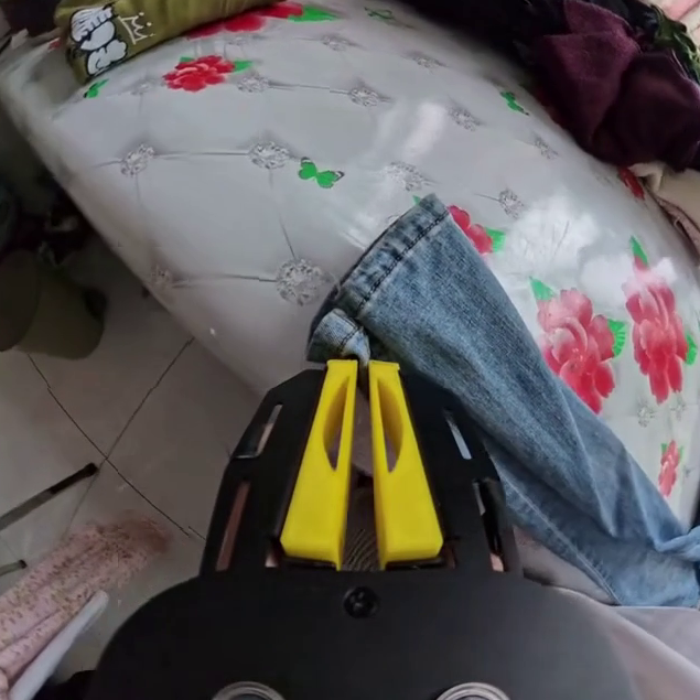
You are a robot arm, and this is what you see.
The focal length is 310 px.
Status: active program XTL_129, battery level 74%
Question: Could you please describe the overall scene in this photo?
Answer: A black gripper with yellow fingers is reaching toward a pair of blue jeans lying on a pale surface printed with red flowers and green butterflies. Other clothing lies near the top of the view, including a dark maroon piece. A light tiled floor can be seen on the left.

Question: Please determine how far apart the point at column 572, row 118 and the white flowered bed at column 276, row 143 are.
Answer: 16.5 in

Question: Which is farther away in this picture, the point at column 139, row 531 or the point at column 255, row 381?
Answer: The point at column 139, row 531

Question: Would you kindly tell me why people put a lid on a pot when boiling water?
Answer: A lid traps heat, so the water boils faster.

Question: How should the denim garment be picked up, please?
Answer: Pinch a fold and lift gently.

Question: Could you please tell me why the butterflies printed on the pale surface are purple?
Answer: The printed butterflies are actually green, not purple.

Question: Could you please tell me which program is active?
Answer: XTL_129

